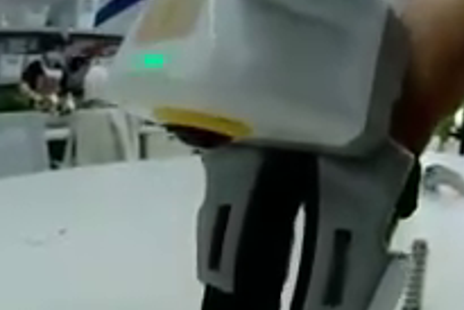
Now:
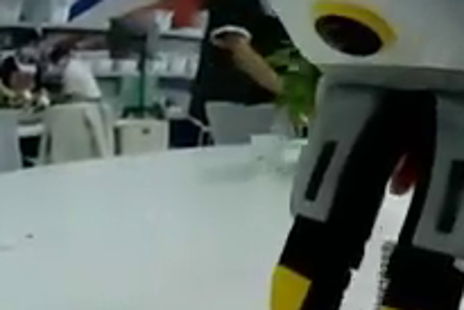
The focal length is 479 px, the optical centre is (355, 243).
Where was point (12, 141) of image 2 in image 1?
[39, 143]
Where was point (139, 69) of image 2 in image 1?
hidden
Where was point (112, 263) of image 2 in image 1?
[139, 263]
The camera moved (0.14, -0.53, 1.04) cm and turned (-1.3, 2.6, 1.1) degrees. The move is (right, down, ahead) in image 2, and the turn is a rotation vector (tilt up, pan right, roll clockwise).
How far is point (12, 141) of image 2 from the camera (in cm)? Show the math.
Match in image 1: (39, 143)
Lens distortion: too large to triangulate
Depth by eye ≈ 100.9 cm
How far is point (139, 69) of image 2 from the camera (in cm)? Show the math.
Match in image 1: hidden, so can't triangulate
Depth by eye ≈ 414.1 cm
